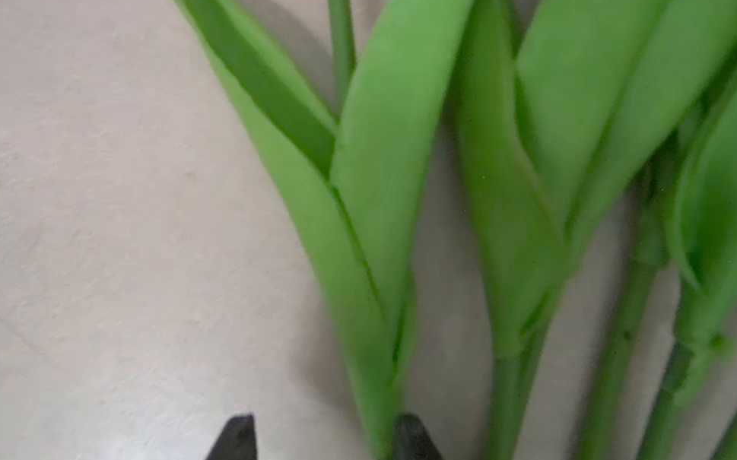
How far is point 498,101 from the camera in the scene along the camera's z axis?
0.306 ft

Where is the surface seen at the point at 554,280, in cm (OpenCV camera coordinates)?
(3.3, 0.8, 9.8)

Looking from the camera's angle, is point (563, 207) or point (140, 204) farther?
point (140, 204)

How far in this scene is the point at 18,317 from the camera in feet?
0.393

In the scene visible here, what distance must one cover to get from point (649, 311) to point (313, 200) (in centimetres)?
7.4

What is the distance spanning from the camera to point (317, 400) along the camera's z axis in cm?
11.9

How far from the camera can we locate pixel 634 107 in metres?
0.092

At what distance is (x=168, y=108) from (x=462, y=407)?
3.61 inches

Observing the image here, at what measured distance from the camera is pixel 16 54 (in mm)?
117

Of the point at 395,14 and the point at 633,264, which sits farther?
the point at 633,264

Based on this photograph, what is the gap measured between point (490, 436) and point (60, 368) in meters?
0.098

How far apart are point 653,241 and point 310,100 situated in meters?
0.073

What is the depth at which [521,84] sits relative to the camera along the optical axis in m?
0.092

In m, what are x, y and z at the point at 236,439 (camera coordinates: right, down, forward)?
(-0.022, 0.032, 0.088)

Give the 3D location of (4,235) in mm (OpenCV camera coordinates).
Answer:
(-89, 1, 119)

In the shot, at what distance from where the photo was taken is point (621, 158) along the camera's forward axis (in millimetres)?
95

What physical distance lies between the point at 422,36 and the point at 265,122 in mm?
34

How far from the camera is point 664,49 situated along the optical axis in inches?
3.52

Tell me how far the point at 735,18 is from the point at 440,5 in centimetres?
4.9

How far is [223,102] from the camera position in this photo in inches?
4.57

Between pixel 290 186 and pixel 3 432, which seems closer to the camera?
pixel 290 186
